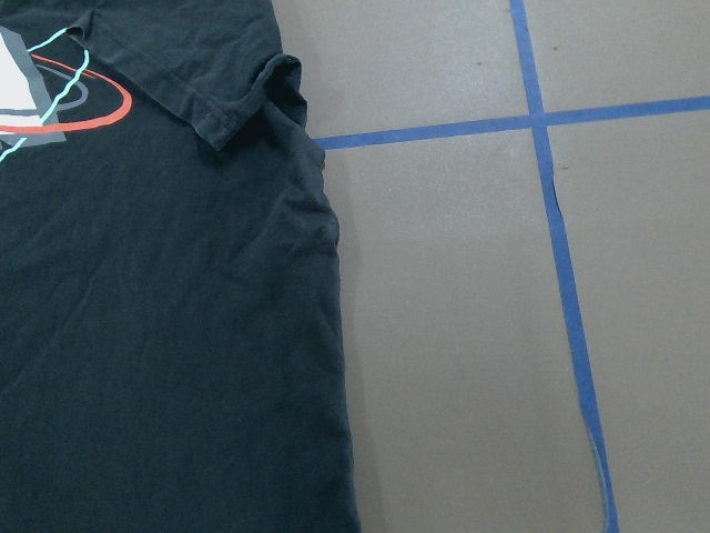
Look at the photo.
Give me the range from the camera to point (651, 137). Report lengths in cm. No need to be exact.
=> 34
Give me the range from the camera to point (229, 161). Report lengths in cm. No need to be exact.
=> 36
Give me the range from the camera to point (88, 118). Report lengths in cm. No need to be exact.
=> 39
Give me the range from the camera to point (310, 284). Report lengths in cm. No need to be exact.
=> 33
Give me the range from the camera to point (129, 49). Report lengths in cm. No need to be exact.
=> 40
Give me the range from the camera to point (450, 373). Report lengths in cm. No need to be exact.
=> 31
